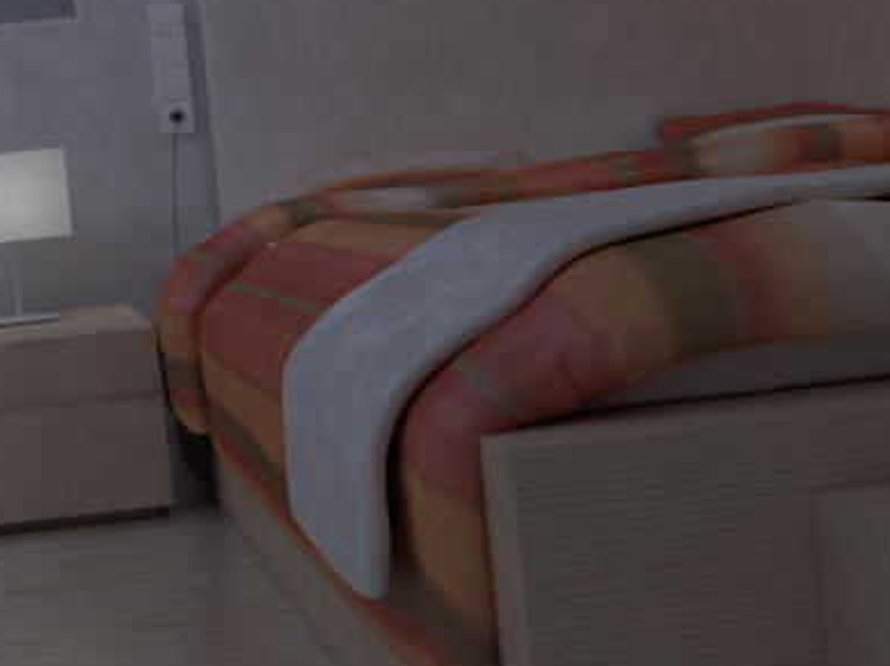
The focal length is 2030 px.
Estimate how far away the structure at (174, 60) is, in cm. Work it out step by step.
Endpoints: (166, 2), (177, 135)
Real size ≈ 29.2 cm
Apparent size = √((177 − 166)² + (135 − 2)²) = 133 px
Distance = focal length × real size ÷ apparent size = 2030 × 29.2 ÷ 133 = 445.7 cm
